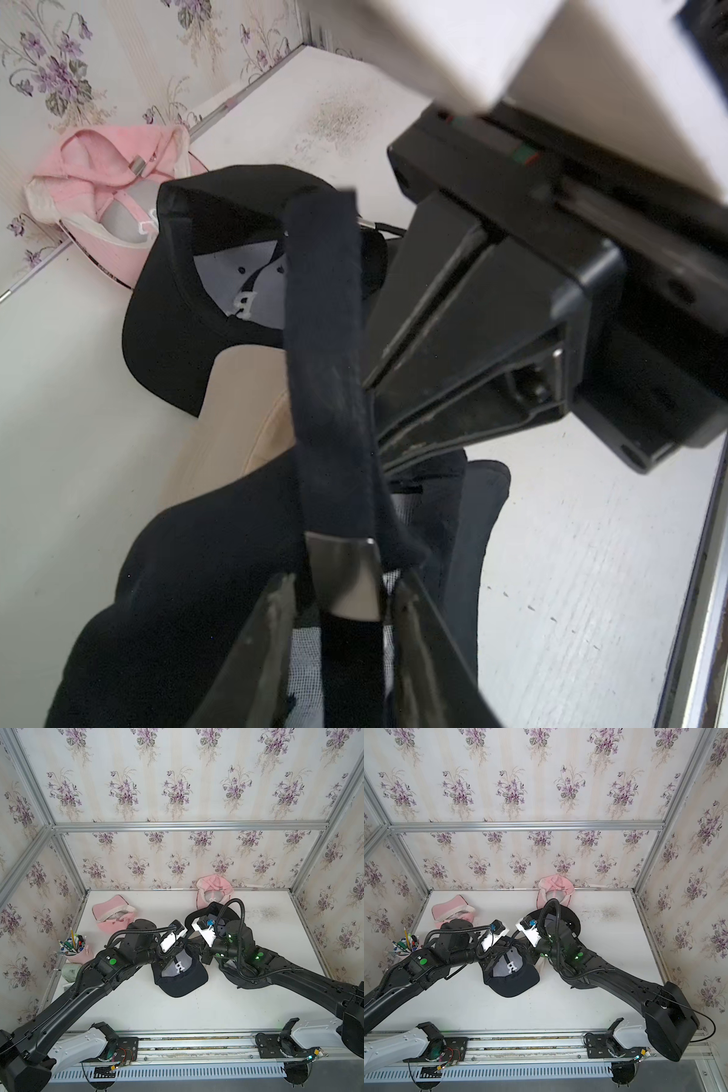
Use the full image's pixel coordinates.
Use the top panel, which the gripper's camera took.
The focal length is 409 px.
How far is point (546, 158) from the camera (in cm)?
9.2
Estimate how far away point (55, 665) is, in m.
0.305
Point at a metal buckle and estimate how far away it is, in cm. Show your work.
Pixel: (343, 577)
Endpoints: (312, 576), (381, 576)
Size in the image = 381 - 312 = 69 px
Physical size ~ 1.4 cm
Depth = focal length * physical size / size in the image = 409 * 1.4 / 69 = 8.3 cm
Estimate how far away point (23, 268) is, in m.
0.522
